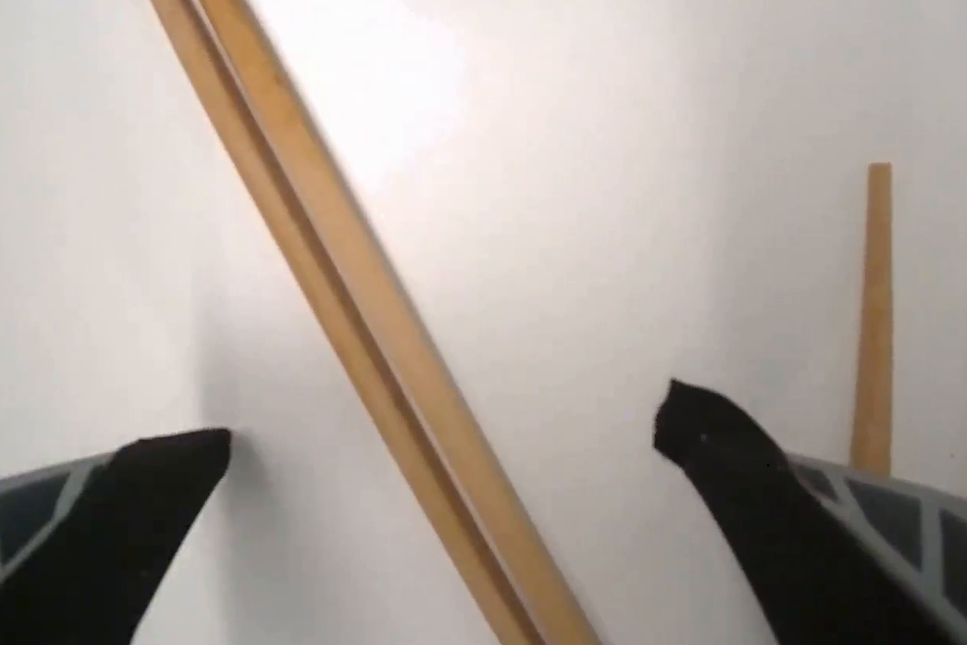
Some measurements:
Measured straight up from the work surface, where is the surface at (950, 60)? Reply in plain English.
Its height is 0.0 inches.
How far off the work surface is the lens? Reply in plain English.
It's 4.7 inches up.
